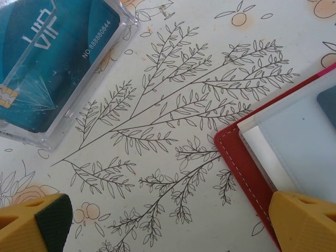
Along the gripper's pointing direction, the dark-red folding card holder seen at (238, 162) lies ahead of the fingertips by 1.6 centimetres.
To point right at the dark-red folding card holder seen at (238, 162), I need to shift 3.4 centimetres right and 1.1 centimetres up.
